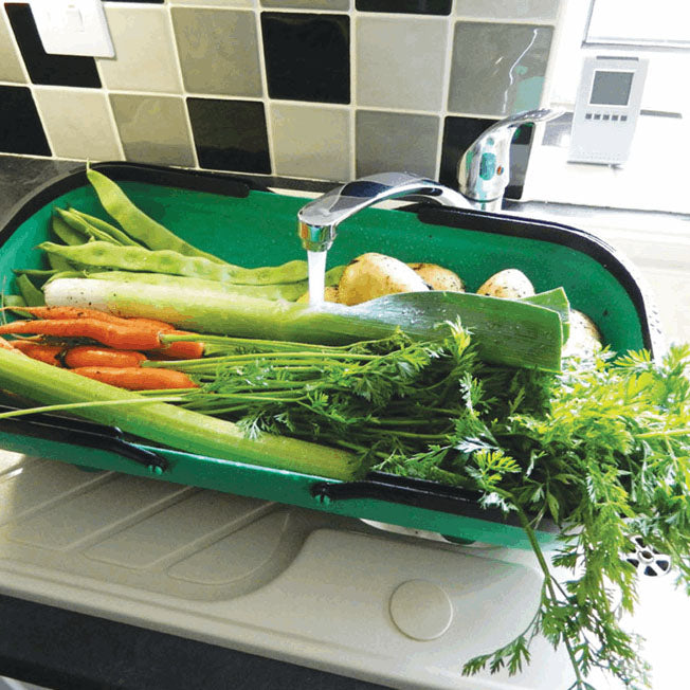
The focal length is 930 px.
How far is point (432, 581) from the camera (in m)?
0.666
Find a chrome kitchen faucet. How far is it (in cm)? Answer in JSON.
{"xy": [384, 186], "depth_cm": 72.3}
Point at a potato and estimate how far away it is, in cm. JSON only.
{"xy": [377, 278], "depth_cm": 77.5}
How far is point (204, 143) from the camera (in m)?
0.957
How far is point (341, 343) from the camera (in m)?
0.719
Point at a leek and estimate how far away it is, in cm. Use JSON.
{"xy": [332, 321], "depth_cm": 71.3}
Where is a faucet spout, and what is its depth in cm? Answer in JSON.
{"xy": [361, 198], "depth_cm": 70.3}
